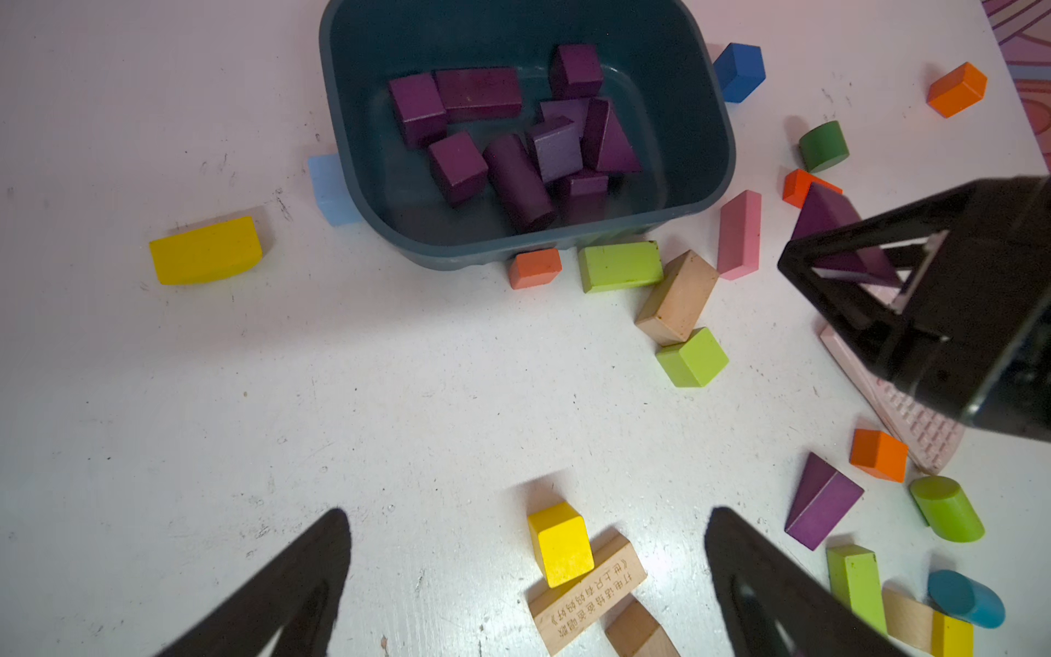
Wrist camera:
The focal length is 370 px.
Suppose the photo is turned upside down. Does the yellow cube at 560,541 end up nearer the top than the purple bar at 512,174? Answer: yes
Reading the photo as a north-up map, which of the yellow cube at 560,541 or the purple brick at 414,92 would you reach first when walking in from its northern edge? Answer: the purple brick
